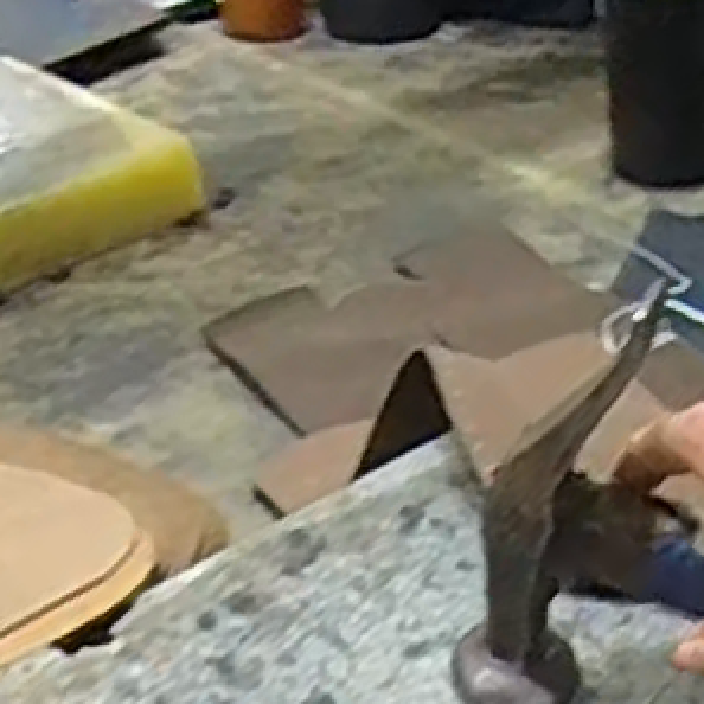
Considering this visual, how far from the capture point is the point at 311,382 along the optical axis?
707 mm

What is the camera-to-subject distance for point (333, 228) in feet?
2.781

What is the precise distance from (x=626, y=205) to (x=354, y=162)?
0.603 feet

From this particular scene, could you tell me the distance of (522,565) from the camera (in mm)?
375

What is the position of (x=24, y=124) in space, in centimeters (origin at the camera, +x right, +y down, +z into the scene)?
(-19.7, -13.8, 91.2)

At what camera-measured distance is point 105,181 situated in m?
0.846

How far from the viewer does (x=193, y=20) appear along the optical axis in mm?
1163

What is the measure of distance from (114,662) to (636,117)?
0.550 meters

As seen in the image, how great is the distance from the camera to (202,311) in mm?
786

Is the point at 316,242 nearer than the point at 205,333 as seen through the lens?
No

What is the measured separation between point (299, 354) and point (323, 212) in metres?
0.163

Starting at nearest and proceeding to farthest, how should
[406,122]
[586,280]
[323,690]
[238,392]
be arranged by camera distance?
[323,690]
[238,392]
[586,280]
[406,122]

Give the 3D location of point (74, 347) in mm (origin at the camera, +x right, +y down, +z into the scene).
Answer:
(-142, -2, 766)

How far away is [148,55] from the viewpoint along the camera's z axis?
110.9 centimetres

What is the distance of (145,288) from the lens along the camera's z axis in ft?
2.657

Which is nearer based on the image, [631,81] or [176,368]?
[176,368]

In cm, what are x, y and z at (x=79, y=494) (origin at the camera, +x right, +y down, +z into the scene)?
(-10.6, 5.6, 57.7)

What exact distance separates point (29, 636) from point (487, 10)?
76.7 cm

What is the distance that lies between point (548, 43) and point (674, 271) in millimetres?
410

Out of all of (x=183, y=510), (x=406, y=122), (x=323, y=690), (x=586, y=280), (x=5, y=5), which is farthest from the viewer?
(x=5, y=5)

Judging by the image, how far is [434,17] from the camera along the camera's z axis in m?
1.162

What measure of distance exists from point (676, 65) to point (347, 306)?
240mm

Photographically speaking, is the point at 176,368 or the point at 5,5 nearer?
the point at 176,368
